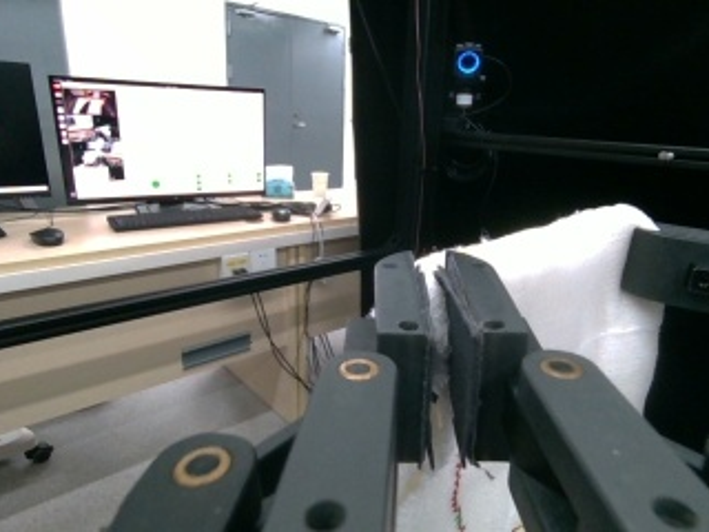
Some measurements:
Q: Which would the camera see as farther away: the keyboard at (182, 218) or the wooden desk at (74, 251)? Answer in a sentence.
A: Of the keyboard at (182, 218) and the wooden desk at (74, 251), the more remote from the camera is the keyboard.
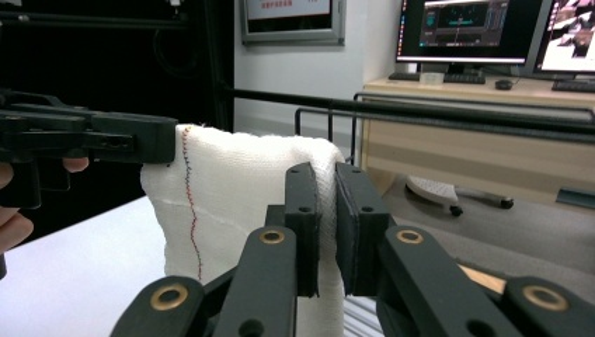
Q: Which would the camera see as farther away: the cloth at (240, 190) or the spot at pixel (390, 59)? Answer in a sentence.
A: Of the cloth at (240, 190) and the spot at pixel (390, 59), the more remote from the camera is the spot at pixel (390, 59).
